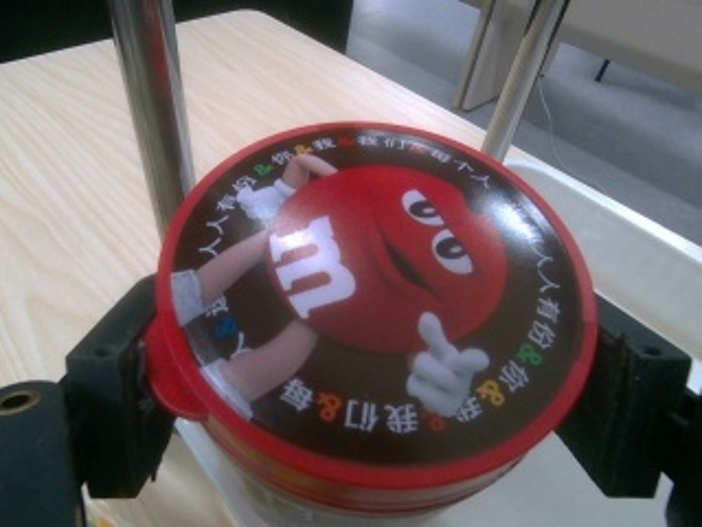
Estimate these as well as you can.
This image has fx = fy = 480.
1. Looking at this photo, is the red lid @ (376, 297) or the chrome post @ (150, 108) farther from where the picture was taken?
the chrome post
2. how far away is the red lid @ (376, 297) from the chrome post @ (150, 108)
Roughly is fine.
7 centimetres
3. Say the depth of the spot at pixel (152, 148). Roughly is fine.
10 centimetres
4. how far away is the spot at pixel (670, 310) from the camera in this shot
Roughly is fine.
23 centimetres
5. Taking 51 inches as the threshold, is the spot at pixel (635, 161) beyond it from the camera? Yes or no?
yes
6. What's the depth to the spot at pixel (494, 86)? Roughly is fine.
175 centimetres
